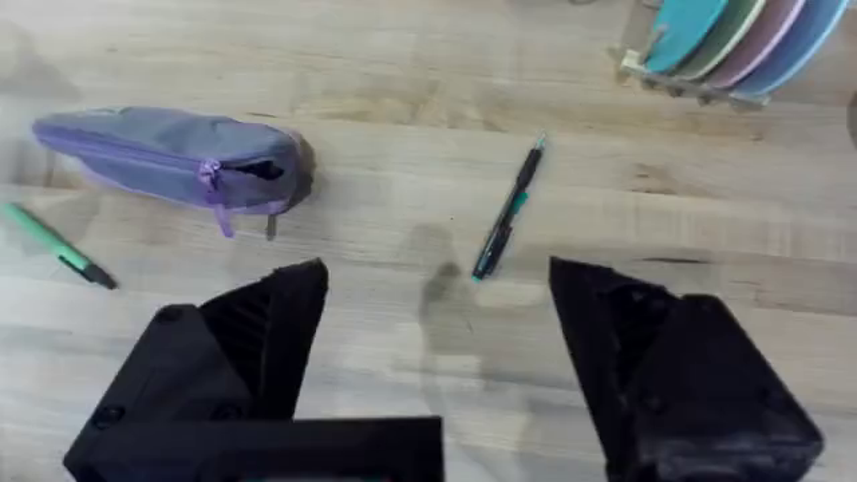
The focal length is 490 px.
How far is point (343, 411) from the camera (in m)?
0.44
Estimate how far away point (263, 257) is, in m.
0.46
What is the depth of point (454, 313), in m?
0.44
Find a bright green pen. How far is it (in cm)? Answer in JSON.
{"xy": [60, 248], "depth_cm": 47.3}
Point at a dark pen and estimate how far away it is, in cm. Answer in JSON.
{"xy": [509, 206], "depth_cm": 44.1}
